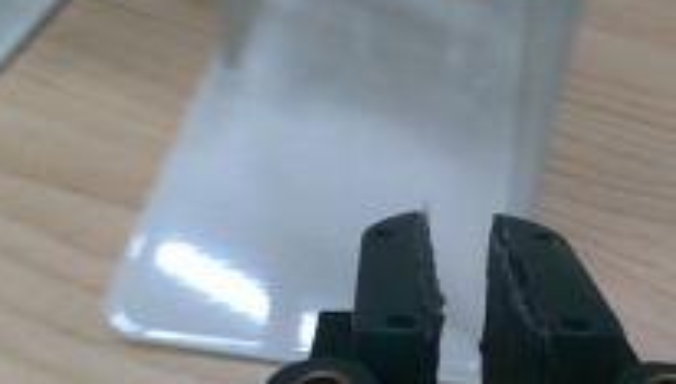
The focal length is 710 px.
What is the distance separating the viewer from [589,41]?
203 mm

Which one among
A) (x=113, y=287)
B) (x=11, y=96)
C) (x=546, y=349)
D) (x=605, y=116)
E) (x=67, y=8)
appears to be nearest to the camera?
(x=546, y=349)

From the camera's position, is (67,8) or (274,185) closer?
(274,185)

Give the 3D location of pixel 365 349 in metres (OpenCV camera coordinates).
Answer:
(0.003, 0.017, 0.077)

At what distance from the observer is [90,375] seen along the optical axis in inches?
5.85

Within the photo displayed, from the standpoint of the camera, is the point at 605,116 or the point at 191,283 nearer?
the point at 191,283

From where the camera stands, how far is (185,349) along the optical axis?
0.151 metres

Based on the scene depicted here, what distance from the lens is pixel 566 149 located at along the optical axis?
0.583 ft

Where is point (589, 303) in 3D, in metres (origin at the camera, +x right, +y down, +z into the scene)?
(0.028, 0.013, 0.078)

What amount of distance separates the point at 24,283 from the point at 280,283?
0.058 meters

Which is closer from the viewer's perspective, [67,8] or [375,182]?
[375,182]

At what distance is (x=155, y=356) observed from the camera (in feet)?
0.493

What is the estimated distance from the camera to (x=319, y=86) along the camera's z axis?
0.646 feet

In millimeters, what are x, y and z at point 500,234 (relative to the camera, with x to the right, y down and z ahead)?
(23, 6, 97)

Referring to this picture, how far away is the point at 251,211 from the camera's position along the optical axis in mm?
172

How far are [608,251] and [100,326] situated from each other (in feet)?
0.374

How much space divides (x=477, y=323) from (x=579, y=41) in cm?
9.9

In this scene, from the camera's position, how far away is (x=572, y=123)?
0.601 feet

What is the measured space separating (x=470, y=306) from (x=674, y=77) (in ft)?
0.311

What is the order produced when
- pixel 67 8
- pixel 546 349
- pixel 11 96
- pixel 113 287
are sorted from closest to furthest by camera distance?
pixel 546 349, pixel 113 287, pixel 11 96, pixel 67 8

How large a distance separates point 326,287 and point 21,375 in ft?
0.216

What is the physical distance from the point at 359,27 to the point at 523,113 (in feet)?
0.182

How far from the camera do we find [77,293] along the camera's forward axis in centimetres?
16.2
